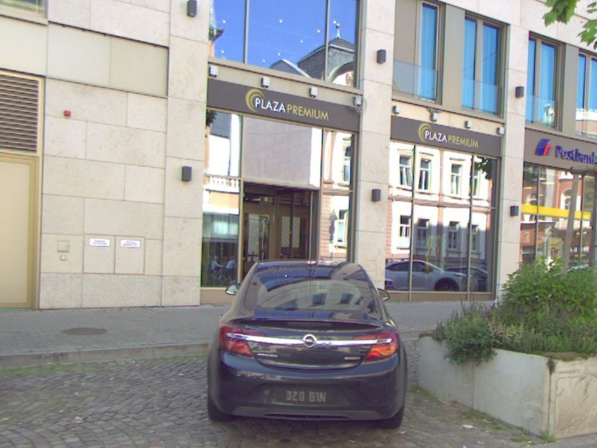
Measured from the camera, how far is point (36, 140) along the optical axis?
1204 centimetres

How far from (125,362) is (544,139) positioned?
15.3m

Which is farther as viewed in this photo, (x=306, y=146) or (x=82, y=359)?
(x=306, y=146)

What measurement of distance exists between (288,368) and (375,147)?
453 inches

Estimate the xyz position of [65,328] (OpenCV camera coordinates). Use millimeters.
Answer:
(-3594, 1568, 9664)

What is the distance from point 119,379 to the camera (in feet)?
23.2

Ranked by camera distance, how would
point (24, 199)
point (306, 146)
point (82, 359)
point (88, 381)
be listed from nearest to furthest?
point (88, 381) < point (82, 359) < point (24, 199) < point (306, 146)

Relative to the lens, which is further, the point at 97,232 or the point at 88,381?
the point at 97,232

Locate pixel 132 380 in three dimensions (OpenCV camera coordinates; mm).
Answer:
(-1883, 1713, 7036)

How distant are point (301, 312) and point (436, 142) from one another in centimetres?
1293

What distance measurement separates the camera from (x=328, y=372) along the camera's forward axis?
190 inches

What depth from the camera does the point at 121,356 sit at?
27.6 feet

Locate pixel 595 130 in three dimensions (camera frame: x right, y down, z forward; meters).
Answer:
(3.60, -1.08, 7.60)

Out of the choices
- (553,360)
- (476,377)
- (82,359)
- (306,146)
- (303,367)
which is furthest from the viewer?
(306,146)

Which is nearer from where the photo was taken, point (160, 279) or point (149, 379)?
point (149, 379)

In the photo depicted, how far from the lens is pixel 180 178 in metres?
13.2

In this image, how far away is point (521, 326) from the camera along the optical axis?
6270 mm

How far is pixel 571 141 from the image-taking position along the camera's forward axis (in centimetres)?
1963

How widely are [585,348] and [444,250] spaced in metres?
43.3

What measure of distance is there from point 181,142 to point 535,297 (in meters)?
8.54

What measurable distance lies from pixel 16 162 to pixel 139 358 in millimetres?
5530

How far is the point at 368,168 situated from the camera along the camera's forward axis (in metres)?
15.6

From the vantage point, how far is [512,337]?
6.16 metres
